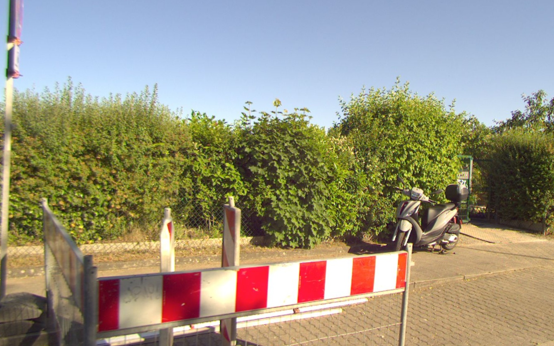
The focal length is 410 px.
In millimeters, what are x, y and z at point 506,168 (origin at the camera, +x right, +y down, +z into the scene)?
(6470, -143, 10985)

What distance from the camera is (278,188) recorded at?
6.77 metres

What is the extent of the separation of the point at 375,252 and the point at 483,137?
26.3 ft

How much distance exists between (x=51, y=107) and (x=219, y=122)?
8.35 feet

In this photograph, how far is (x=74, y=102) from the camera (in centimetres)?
595

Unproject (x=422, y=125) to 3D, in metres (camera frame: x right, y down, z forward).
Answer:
(2.91, -0.91, 7.96)

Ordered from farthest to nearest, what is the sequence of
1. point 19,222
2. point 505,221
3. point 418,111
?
point 505,221
point 418,111
point 19,222

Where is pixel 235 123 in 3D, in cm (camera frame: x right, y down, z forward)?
(-71, -84, 739)

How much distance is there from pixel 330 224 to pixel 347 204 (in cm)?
47

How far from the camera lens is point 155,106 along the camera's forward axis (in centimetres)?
642

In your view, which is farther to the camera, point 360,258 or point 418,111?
point 418,111

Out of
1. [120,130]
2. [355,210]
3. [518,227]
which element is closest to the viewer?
[120,130]

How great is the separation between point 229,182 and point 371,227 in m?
2.99

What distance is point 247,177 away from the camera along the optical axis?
6.93m

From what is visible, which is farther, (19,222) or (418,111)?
(418,111)

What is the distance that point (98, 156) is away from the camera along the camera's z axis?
19.0ft

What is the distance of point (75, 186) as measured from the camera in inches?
255

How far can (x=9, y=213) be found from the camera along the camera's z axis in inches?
216

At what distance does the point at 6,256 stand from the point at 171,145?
95.7 inches

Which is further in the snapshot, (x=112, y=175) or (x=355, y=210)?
(x=355, y=210)

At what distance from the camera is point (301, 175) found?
6860 millimetres

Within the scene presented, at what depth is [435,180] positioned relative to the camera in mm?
8091

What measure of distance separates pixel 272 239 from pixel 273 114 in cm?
199
